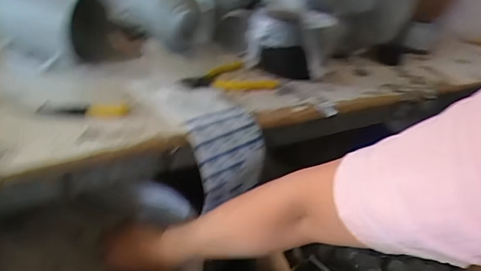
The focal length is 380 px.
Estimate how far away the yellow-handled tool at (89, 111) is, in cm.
54.7
